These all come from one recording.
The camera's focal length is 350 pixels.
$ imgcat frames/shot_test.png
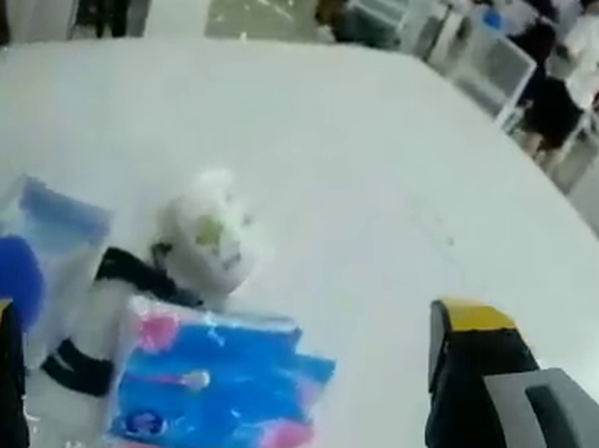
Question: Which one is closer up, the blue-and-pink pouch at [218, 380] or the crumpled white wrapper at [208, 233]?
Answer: blue-and-pink pouch

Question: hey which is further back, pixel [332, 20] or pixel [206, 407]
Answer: pixel [332, 20]

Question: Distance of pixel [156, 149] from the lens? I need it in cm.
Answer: 34.1

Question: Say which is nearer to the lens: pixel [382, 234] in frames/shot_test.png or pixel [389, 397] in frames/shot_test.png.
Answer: pixel [389, 397] in frames/shot_test.png

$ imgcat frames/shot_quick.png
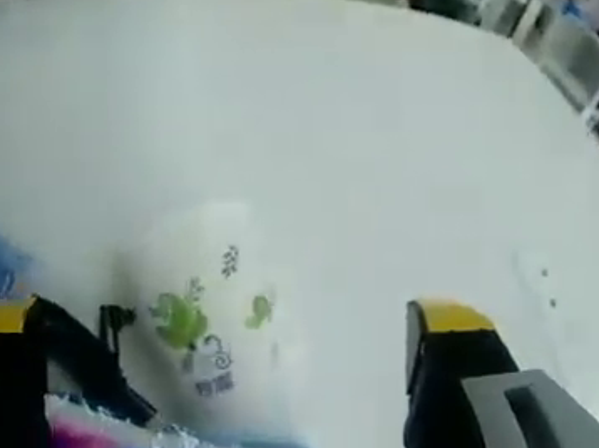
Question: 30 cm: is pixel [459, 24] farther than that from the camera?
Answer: Yes.

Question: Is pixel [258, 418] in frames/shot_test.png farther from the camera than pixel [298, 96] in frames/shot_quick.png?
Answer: No.

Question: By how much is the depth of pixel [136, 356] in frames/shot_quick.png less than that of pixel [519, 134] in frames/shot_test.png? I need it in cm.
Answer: 213.0

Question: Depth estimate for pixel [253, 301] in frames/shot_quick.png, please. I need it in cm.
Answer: 12.9

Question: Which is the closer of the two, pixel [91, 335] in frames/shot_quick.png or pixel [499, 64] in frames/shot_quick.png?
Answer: pixel [91, 335] in frames/shot_quick.png

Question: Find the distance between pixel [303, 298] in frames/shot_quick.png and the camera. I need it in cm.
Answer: 20.1

